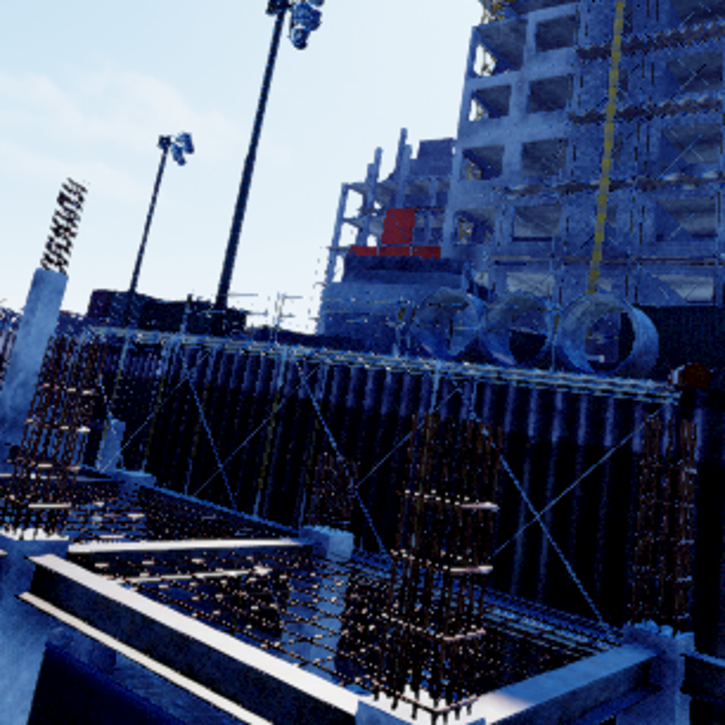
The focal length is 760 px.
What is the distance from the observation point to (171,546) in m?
9.98

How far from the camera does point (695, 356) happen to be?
103 ft

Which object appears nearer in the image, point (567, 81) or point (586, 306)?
point (586, 306)

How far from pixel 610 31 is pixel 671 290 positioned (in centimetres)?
1504

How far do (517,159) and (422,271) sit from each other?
24.2 meters

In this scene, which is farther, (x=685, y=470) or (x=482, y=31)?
(x=482, y=31)

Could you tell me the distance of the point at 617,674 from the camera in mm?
8302

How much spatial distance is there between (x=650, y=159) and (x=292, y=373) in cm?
2795

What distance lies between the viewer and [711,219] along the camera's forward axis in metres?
41.3

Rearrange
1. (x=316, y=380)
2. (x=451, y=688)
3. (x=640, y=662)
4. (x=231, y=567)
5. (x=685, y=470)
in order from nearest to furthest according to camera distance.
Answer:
(x=451, y=688) → (x=640, y=662) → (x=685, y=470) → (x=231, y=567) → (x=316, y=380)

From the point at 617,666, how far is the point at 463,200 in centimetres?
3953

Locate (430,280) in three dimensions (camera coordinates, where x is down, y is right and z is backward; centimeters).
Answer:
(-251, 196, -2185)

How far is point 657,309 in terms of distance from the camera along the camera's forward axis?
32.5 m

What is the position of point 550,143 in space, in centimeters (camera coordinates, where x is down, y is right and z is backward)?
(-1336, 1137, -4399)

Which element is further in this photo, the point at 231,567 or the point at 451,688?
the point at 231,567

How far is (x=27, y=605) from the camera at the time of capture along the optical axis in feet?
27.2

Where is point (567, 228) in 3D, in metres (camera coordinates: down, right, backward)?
(-7.51, 11.17, -40.63)

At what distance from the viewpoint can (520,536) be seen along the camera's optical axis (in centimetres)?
1497

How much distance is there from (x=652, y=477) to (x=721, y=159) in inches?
1194

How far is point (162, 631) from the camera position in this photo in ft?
23.0

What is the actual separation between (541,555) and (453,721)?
979 cm

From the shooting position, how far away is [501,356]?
1683 centimetres

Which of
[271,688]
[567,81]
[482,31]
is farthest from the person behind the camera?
[482,31]
